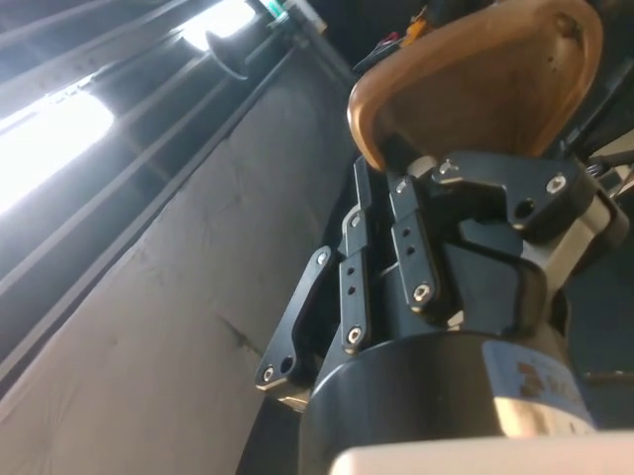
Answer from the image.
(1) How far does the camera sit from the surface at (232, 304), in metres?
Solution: It's 2.34 metres away.
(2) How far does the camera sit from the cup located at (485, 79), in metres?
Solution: It's 0.20 metres away.
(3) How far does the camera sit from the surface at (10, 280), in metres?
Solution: It's 1.74 metres away.
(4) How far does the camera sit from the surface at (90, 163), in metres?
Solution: It's 2.17 metres away.
